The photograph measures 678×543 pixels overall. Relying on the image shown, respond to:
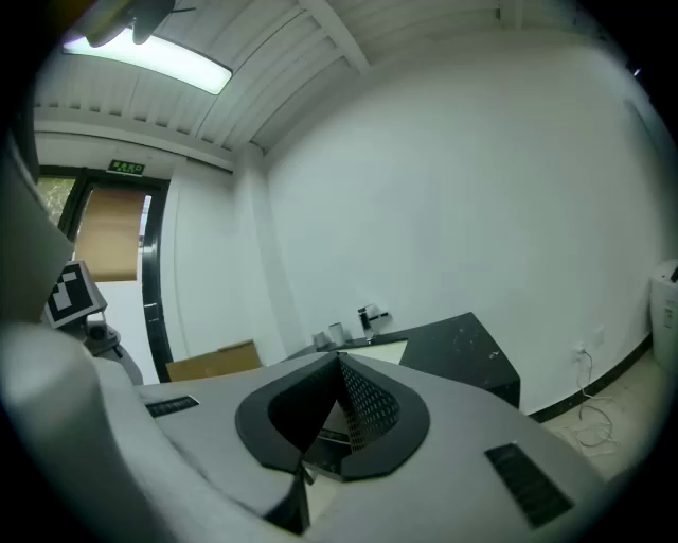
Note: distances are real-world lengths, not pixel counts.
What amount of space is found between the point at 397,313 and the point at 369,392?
0.94m

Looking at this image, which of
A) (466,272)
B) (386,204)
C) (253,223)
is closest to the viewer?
(466,272)

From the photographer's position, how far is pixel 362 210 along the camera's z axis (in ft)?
3.41

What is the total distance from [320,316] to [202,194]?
1.78 metres

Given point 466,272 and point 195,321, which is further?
point 195,321

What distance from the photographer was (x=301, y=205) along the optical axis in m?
1.31

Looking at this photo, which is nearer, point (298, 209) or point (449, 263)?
point (449, 263)

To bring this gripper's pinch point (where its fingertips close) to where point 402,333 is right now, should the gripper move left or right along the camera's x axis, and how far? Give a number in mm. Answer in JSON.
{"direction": "right", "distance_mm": 372}

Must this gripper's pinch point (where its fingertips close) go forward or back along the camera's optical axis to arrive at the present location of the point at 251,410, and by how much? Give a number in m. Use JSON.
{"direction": "back", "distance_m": 0.062}

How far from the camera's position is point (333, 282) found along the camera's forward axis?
45.37 inches

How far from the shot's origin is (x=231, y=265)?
4.630 feet

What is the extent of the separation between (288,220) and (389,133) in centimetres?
108.7

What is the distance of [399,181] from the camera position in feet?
3.00

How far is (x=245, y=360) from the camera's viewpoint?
3.789 feet

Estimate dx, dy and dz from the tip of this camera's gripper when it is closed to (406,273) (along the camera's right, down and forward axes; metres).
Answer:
(0.405, -0.040, 0.802)

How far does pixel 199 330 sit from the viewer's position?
1016 mm

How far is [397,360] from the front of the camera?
1.952 ft

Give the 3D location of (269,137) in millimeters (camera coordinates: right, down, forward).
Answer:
(-889, -1706, 1602)

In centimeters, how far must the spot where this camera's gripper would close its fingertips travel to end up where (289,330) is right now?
123.9

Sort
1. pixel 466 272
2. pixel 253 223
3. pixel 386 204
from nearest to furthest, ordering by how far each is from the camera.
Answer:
pixel 466 272, pixel 386 204, pixel 253 223

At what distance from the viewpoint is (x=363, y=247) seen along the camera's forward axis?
1.04 meters

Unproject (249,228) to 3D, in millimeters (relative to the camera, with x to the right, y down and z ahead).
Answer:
(-831, -392, 1347)

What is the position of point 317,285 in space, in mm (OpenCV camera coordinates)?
(-169, 115, 1224)

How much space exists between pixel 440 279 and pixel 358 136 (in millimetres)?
1208

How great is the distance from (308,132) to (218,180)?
120.5cm

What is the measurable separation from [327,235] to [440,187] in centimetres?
81.6

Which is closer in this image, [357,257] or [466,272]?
[466,272]
